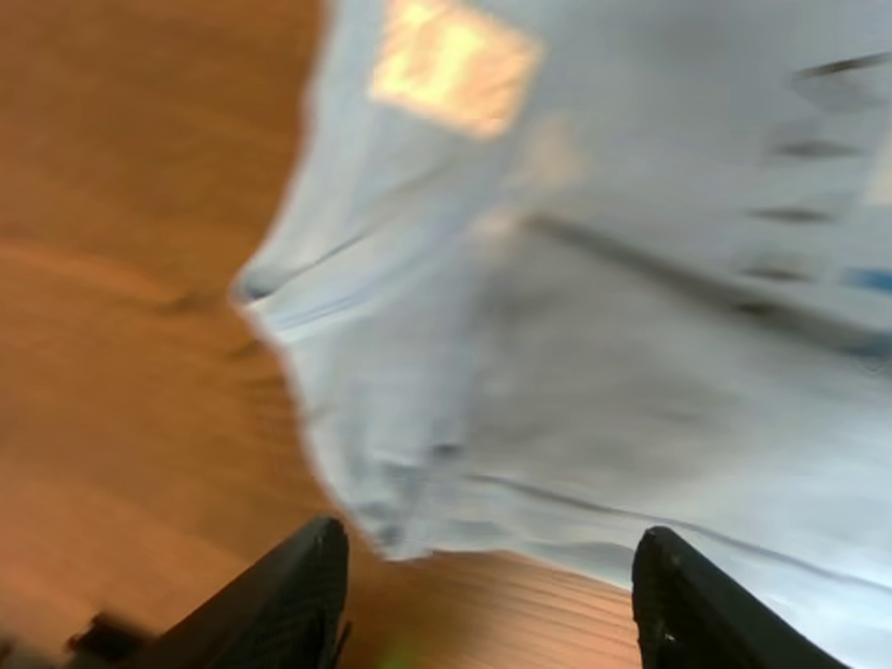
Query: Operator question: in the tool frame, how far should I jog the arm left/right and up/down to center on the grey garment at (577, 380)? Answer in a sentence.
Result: To line the gripper up with the grey garment at (577, 380) in its own frame, it should move 26 mm to the right and 21 mm down.
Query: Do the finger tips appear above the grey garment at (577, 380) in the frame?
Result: No.
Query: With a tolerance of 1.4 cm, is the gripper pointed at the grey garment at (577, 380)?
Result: No
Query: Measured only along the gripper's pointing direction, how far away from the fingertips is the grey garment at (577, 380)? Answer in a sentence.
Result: The remaining forward travel before the fingers are even with the grey garment at (577, 380) is 89 mm.
